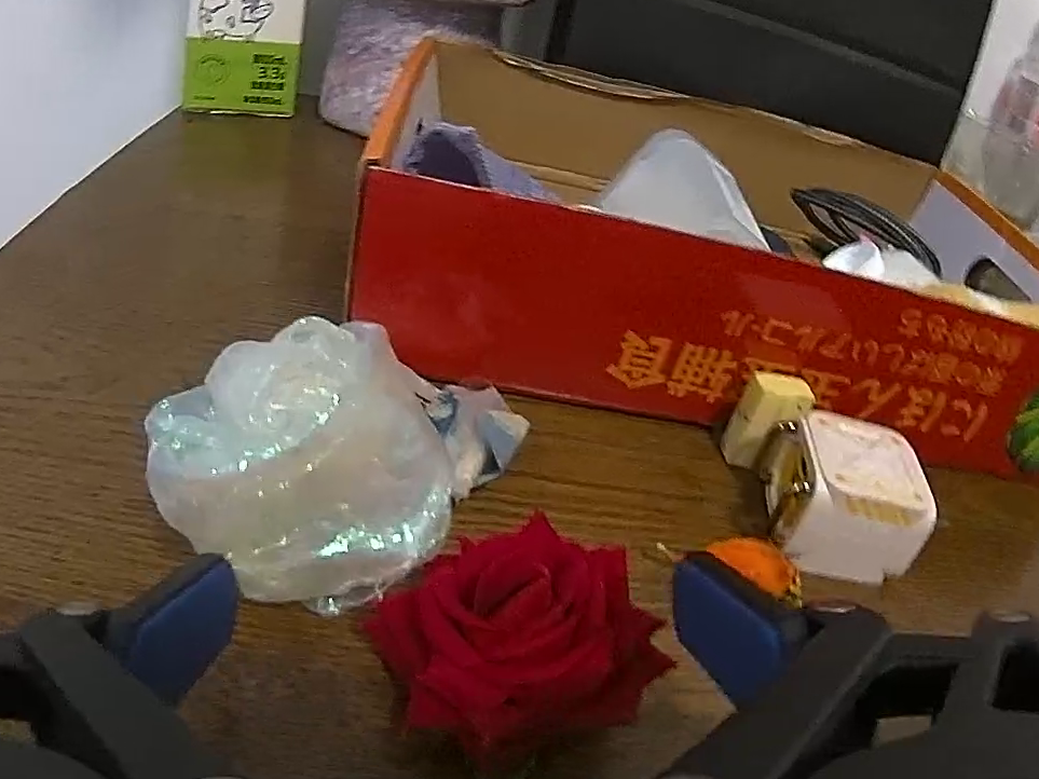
- Getting the crumpled iridescent wrap near (304, 464) to the red rose means moving it which way on screen, right or left?
- right
- Compared with the red rose, is the crumpled iridescent wrap near (304, 464) down or up in the picture?
- up
- Is the crumpled iridescent wrap near (304, 464) wider than 4.5 centimeters in width?
- yes
